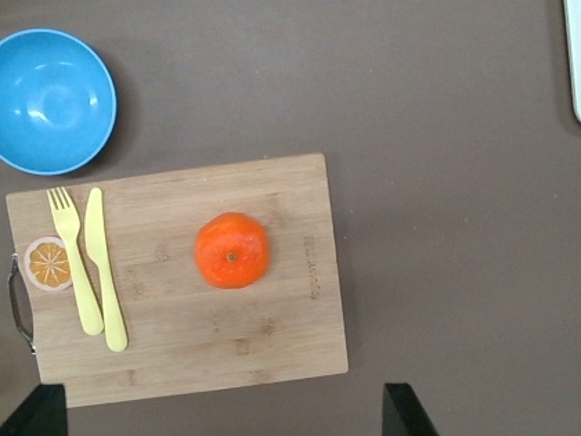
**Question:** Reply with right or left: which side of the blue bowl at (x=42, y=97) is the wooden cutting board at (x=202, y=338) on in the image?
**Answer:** right

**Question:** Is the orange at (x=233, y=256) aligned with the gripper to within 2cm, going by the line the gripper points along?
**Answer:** nope

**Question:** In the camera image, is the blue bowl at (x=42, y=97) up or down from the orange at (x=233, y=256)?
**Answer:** up

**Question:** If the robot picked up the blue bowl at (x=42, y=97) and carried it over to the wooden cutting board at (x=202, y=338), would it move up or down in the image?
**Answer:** down

